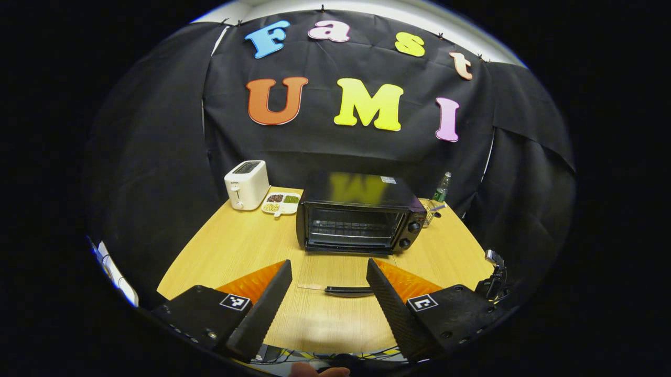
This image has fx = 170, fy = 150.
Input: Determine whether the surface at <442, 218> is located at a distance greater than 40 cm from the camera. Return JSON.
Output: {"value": true}
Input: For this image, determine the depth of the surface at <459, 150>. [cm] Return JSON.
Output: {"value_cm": 72.8}
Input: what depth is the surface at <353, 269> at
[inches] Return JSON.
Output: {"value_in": 15.7}
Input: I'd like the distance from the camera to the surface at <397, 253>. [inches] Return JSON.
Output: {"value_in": 17.7}
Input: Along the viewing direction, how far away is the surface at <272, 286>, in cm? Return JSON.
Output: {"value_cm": 9.1}
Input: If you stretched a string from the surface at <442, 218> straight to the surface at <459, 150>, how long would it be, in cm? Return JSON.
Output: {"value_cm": 48.0}
